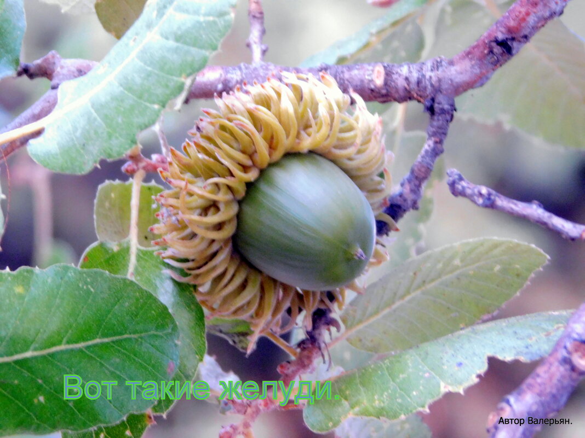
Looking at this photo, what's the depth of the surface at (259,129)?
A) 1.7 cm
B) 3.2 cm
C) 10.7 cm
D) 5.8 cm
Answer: C
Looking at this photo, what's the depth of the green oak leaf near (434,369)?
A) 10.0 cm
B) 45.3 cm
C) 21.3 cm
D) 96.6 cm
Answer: A
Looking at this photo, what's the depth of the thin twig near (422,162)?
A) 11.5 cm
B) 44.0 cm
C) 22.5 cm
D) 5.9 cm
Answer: A
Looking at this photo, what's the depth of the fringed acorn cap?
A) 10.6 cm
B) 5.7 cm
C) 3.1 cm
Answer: A
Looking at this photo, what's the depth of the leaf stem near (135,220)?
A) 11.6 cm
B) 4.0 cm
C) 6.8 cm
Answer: A
